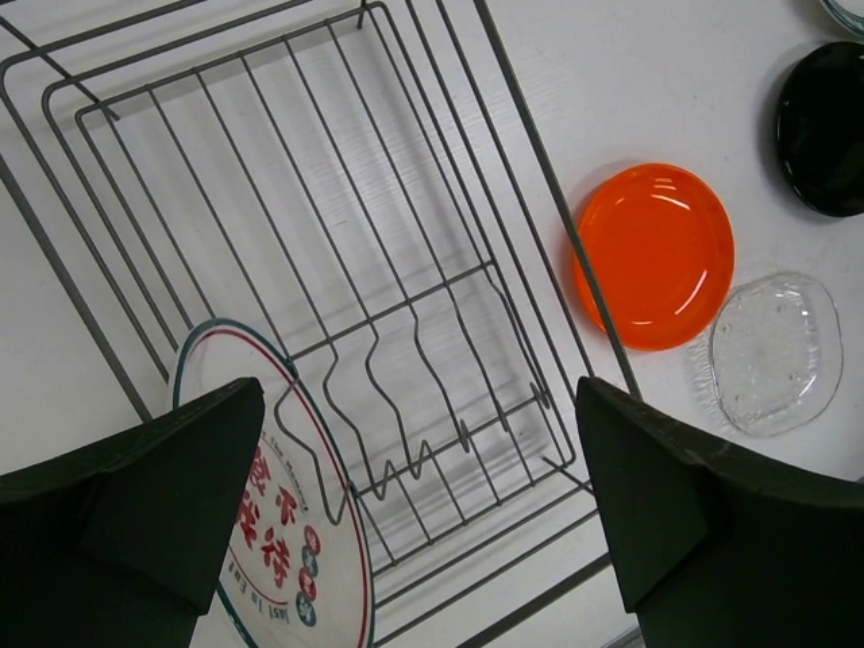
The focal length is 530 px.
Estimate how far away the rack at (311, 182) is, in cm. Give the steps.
Real span ≈ 29.7 cm
Edges: (117, 377), (509, 152)
Apparent span = √((509 − 117)² + (377 − 152)²) = 452 px
Depth = focal length × real span ÷ apparent span = 530 × 29.7 ÷ 452 = 34.8 cm
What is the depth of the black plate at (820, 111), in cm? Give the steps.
Real span ≈ 13.9 cm
Edges: (820, 49), (820, 211)
Apparent span = 211 − 49 = 162 px
Depth = focal length × real span ÷ apparent span = 530 × 13.9 ÷ 162 = 45.5 cm
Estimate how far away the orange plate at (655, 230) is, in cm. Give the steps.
Real span ≈ 15.1 cm
Edges: (631, 168), (696, 334)
Apparent span = √((696 − 631)² + (334 − 168)²) = 178 px
Depth = focal length × real span ÷ apparent span = 530 × 15.1 ÷ 178 = 45.0 cm
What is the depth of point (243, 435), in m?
0.14
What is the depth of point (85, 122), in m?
0.34
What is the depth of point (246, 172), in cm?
35.9
